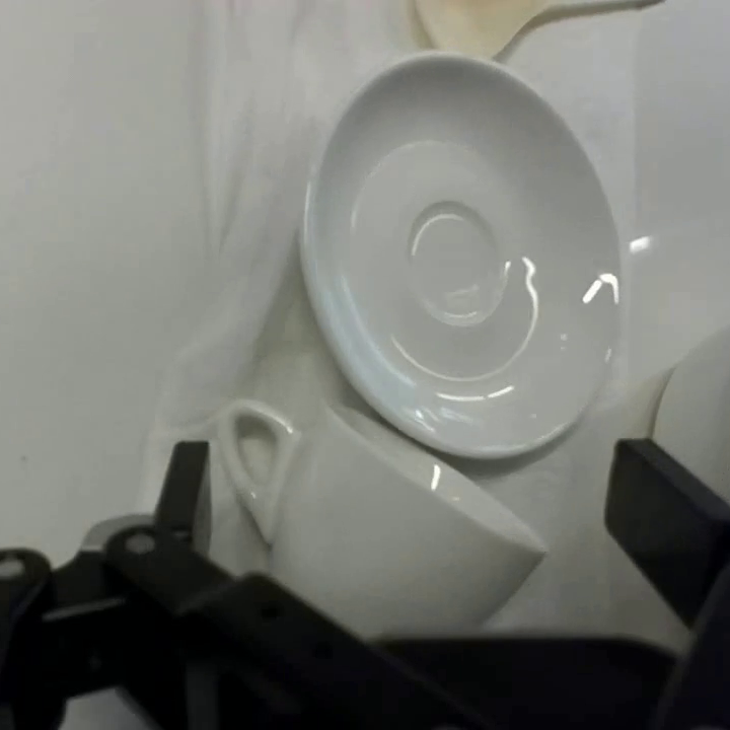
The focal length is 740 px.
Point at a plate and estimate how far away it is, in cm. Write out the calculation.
Position in the image: (459, 246)
Endpoints: (372, 79), (552, 438)
Size in the image = √((552 − 372)² + (438 − 79)²) = 402 px
Actual size ≈ 11.7 cm
Depth = focal length × actual size / size in the image = 740 × 11.7 / 402 = 21.5 cm
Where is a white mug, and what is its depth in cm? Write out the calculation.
Position in the image: (402, 549)
Endpoints: (216, 425), (494, 610)
Size in the image = √((494 − 216)² + (610 − 425)²) = 334 px
Actual size ≈ 8.1 cm
Depth = focal length × actual size / size in the image = 740 × 8.1 / 334 = 17.9 cm
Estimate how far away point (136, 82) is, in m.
0.19
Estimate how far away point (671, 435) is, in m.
0.25
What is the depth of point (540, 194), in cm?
23.6
